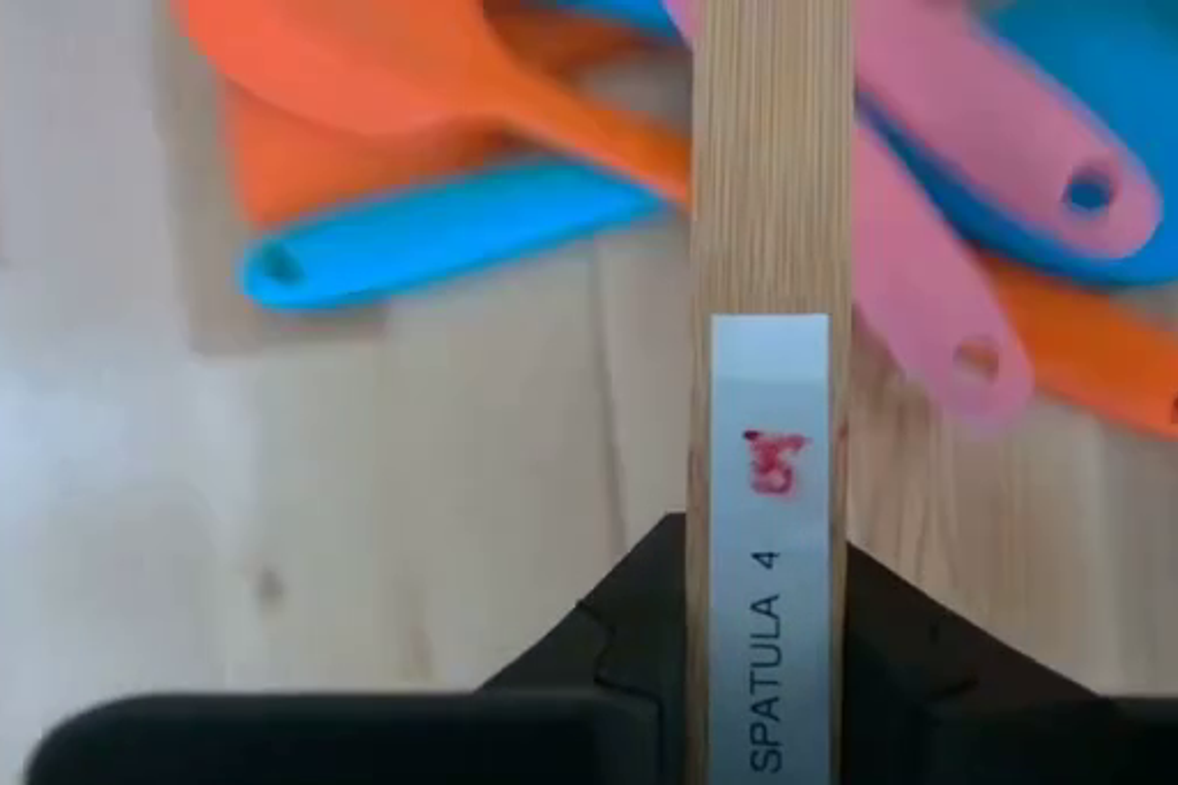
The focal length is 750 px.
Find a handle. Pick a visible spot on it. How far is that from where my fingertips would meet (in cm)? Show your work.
Where the fingertips would meet: at (744, 549), depth ≈ 10.9 cm
Handle: at (967, 95), depth ≈ 10.9 cm
Ahead = object depth - fingertip depth = 10.9 - 10.9 = 0.0 cm
Right of the fingertips ≈ 3.3 cm
Down from the fingertips ≈ -6.6 cm
Total distance = √(ahead² + right² + down²) = √(0.0² + 3.3² + (-6.6)²) = 7.4 cm
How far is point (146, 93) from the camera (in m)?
0.158
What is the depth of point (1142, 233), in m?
0.104
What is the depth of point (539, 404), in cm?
14.7
